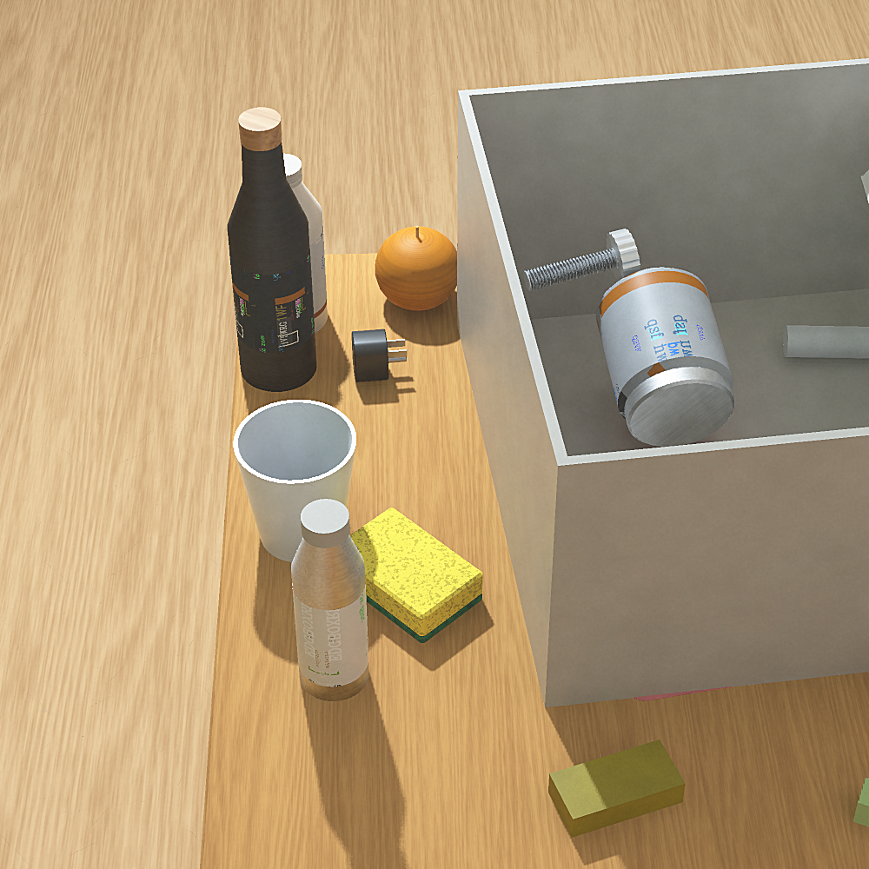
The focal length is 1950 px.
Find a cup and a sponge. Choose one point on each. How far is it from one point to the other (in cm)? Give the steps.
Cup: pixel (293, 455), depth ≈ 139.5 cm
Sponge: pixel (414, 575), depth ≈ 133.4 cm
Gap across the image ≈ 11.9 cm
Depth gap = 139.5 - 133.4 = 6.1 cm
Total distance = √(gap across the image² + depth gap²) = √(11.9² + 6.1²) = 13.4 cm
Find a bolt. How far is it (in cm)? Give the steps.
Pixel: (613, 259)
Edges: (548, 286), (636, 246)
Apparent size = √((636 - 548)² + (286 - 246)²) = 97 px
Physical size ≈ 7.0 cm
Depth = focal length · physical size / apparent size = 1950 · 7.0 / 97 = 140.7 cm
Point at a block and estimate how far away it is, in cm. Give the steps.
Pixel: (616, 788)
Edges: (556, 806), (676, 768)
Apparent size = √((676 - 556)² + (806 - 768)²) = 126 px
Physical size ≈ 8.0 cm
Depth = focal length · physical size / apparent size = 1950 · 8.0 / 126 = 123.8 cm
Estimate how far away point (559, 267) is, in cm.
143.0
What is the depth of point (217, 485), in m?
2.774
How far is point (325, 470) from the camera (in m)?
1.397
